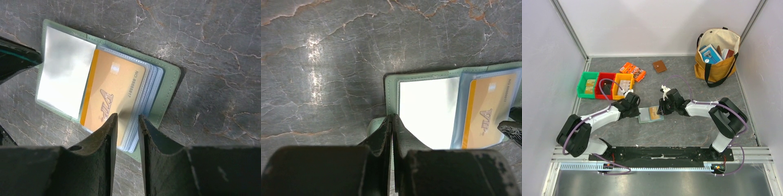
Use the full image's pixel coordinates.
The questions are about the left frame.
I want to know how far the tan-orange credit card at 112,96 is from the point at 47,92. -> About 100 mm
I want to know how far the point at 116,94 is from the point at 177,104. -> About 56 mm
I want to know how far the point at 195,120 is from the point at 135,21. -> About 102 mm
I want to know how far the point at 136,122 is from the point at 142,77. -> About 43 mm
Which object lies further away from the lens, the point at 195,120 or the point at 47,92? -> The point at 47,92
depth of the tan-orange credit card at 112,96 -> About 153 mm
